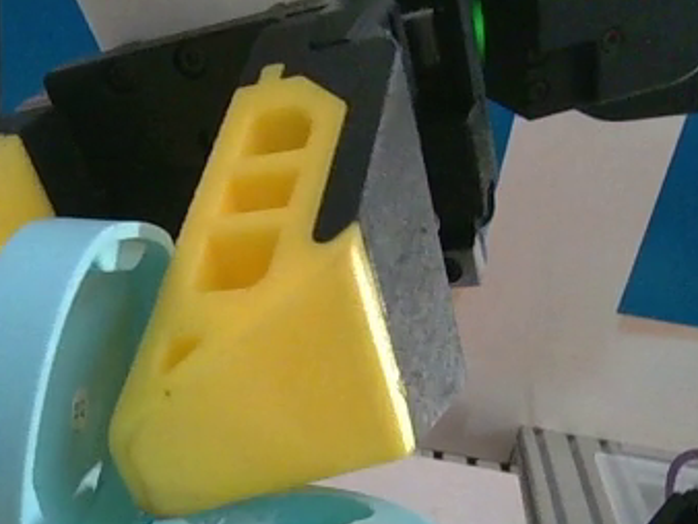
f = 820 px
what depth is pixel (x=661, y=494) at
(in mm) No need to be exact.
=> 688
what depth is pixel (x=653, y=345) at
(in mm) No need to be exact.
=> 714
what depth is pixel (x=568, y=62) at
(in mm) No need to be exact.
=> 218
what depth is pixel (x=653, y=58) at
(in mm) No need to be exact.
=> 220
